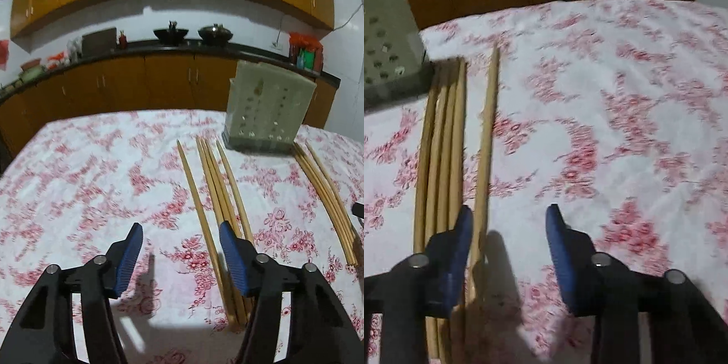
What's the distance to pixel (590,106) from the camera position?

7.8 inches.

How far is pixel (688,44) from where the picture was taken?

9.8 inches.

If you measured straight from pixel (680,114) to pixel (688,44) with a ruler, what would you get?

5.6 inches.

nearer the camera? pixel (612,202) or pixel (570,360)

Pixel (570,360).

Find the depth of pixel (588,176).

6.5 inches.

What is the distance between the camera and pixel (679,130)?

7.1 inches.

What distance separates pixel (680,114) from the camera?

7.4 inches.

